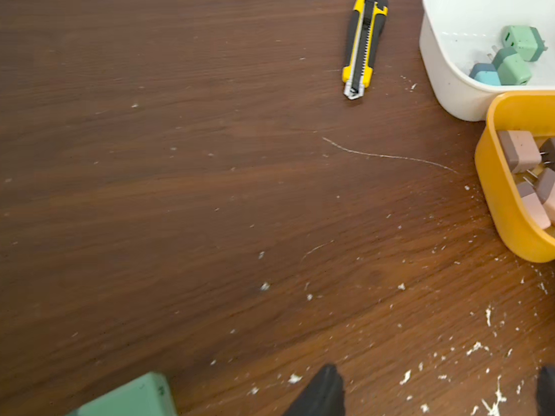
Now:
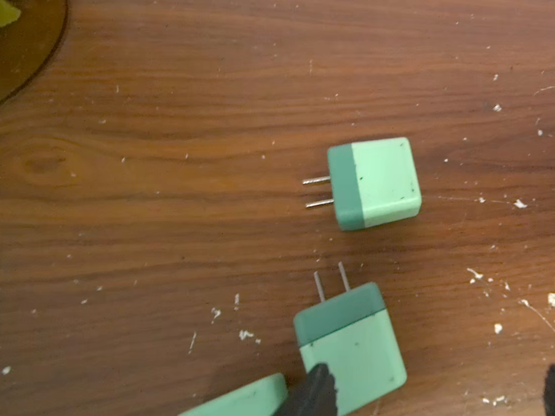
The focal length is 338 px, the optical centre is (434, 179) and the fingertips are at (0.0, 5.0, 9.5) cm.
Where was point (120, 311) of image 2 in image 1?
out of view
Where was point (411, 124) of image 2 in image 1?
[171, 337]
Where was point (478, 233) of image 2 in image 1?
out of view
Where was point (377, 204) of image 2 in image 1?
out of view
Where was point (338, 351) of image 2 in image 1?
out of view
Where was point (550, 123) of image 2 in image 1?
[318, 284]
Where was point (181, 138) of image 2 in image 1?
out of view
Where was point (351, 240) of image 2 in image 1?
out of view
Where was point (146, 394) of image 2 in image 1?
out of view
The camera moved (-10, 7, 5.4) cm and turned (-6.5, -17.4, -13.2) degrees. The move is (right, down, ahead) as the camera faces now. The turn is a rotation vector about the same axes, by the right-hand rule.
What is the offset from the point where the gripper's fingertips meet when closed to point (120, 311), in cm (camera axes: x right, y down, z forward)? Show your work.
Match in image 1: out of view, so can't triangulate
Estimated depth: about 16.8 cm
Right of the camera: about -15.7 cm
Down from the camera: about 6.1 cm
From the fingertips = (right, down, depth) - fingertips = (-15.7, 6.1, 16.8) - (0.0, 5.0, 9.5) = (-15.7, 1.1, 7.3) cm
Between the fingers? no
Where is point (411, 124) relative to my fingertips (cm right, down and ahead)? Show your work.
Match in image 1: (171, 337)
Lens distortion: small
Without the rotation = (171, 337) rotated by (6.5, 17.4, 13.2) degrees = (294, 231)
Parallax in x = 294 - 411 = -117 px
Pixels from centre = 294 - 434 = -140 px
Depth = (focal length * move right - pixels from centre * move ahead) / parallax = (338 * (-10) - (-140) * 5.4) / (-117) = (-3380 - (-756)) / (-117) = -2624 / (-117) = 22.4 cm
Right of the camera: about -1.5 cm
Down from the camera: about -3.4 cm
From the fingertips = (right, down, depth) - fingertips = (-1.5, -3.4, 22.4) - (0.0, 5.0, 9.5) = (-1.5, -8.4, 12.9) cm
Between the fingers? no
